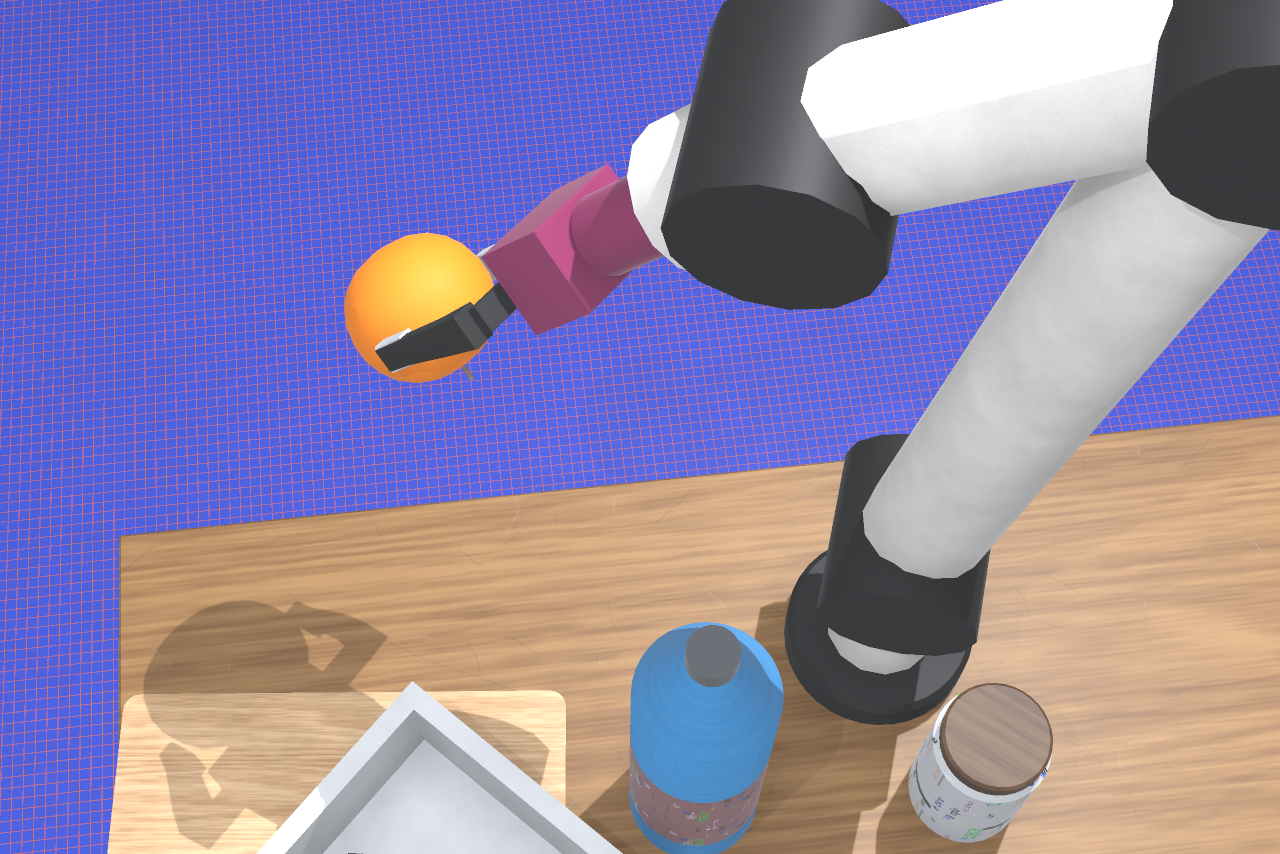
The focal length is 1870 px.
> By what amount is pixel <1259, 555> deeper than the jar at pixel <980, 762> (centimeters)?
About 20.6 centimetres.
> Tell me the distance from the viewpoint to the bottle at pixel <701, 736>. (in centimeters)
The camera is 103.9 centimetres from the bottle at pixel <701, 736>.
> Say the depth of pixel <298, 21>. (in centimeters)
The depth is 236.7 centimetres.
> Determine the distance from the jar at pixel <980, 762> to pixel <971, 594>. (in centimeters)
Best guess: 11.1 centimetres.
